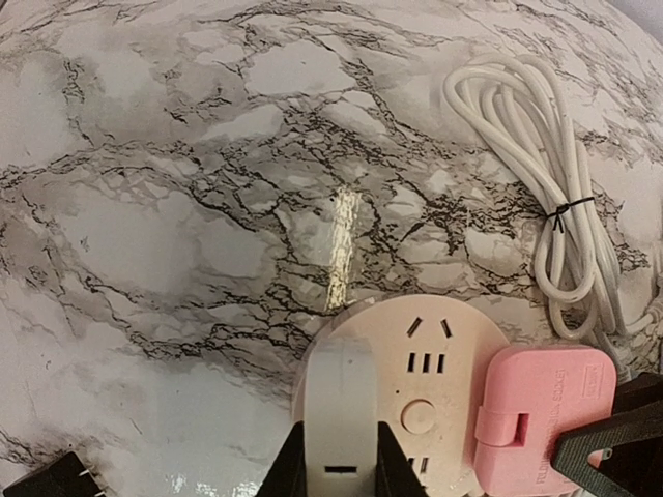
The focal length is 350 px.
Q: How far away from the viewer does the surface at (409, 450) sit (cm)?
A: 12.3
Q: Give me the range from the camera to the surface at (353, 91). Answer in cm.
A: 17.5
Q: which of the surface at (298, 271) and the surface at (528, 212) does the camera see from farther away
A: surface at (528, 212)
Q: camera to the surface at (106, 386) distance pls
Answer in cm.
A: 13.6
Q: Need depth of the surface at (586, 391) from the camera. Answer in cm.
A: 10.6
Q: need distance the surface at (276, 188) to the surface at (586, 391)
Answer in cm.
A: 16.3
